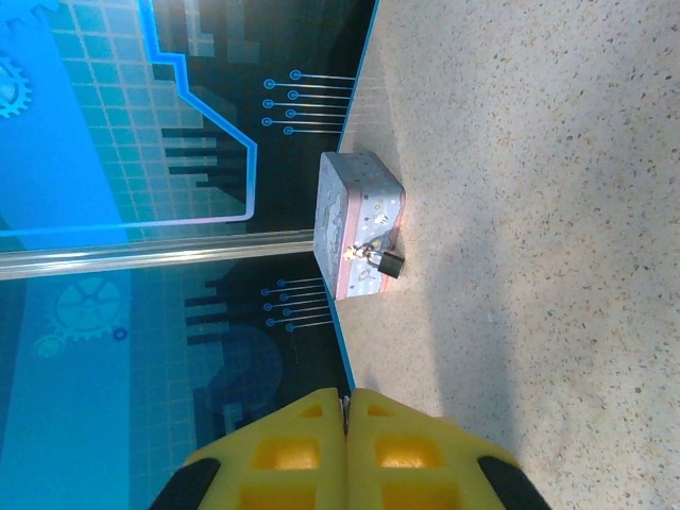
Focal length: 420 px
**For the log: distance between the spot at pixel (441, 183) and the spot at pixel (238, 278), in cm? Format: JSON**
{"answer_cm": 62.2}

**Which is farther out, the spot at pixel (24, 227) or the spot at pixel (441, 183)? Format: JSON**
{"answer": "spot at pixel (24, 227)"}

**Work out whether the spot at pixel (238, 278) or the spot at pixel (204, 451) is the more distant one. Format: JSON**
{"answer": "spot at pixel (238, 278)"}

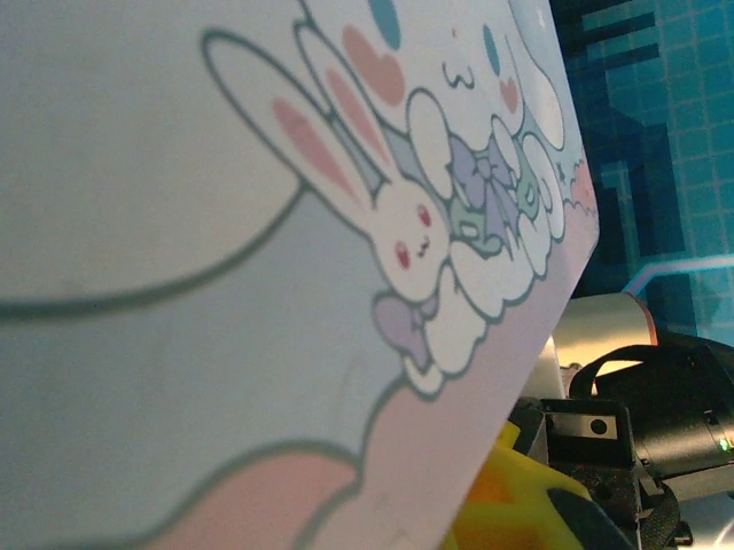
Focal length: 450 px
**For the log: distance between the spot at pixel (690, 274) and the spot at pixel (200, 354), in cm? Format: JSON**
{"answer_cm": 69.7}

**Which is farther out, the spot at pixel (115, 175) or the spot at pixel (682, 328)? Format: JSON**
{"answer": "spot at pixel (682, 328)"}

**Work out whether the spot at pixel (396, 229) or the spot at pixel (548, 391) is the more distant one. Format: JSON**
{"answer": "spot at pixel (548, 391)"}

